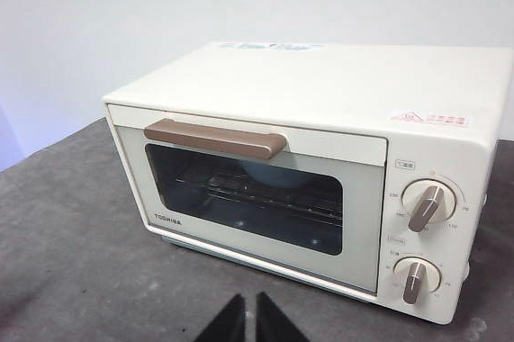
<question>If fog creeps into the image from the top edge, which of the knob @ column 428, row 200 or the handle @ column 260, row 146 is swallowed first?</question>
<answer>the handle</answer>
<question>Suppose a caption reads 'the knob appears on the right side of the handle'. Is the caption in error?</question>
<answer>no</answer>
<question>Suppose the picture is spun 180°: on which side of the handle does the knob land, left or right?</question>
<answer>left</answer>
